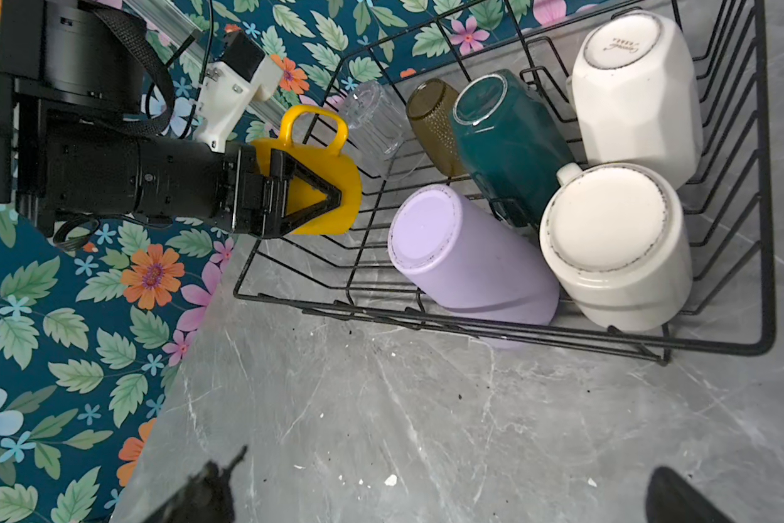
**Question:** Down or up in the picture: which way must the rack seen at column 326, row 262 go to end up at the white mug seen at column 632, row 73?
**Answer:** up

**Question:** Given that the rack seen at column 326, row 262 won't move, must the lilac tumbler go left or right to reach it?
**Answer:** left

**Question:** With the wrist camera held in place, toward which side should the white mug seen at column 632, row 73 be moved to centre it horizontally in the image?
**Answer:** left

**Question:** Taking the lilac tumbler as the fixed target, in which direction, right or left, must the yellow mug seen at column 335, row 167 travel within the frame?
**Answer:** right

